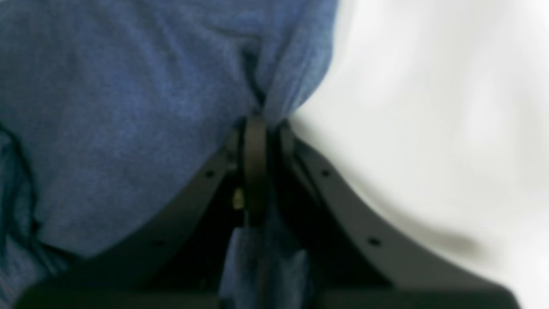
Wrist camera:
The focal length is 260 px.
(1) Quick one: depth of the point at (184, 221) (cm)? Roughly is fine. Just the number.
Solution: 7
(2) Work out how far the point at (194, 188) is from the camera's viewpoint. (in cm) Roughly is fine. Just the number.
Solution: 8
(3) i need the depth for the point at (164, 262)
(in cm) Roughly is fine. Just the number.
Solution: 5
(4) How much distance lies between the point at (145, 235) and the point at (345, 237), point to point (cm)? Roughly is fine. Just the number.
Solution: 5
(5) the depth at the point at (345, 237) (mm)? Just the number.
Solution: 61
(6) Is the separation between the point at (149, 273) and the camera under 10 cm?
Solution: yep
